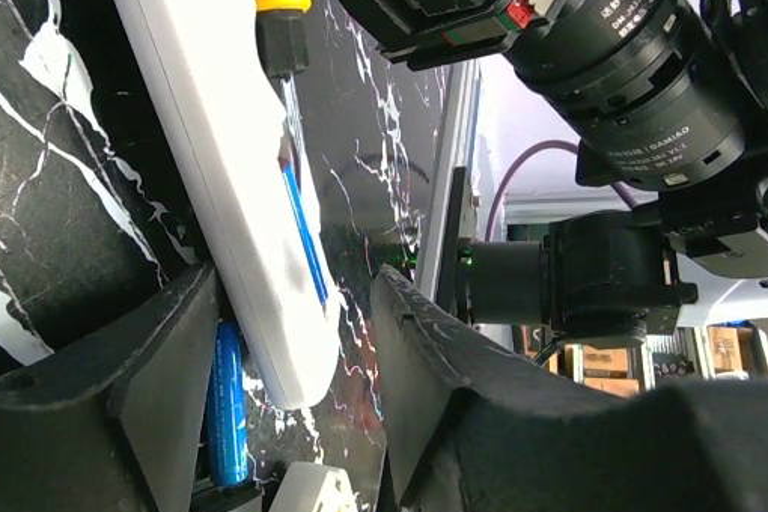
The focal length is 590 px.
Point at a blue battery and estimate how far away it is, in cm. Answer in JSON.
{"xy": [225, 399], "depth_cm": 15.2}
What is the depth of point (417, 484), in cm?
9.3
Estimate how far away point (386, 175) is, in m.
0.320
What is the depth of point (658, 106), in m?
0.204
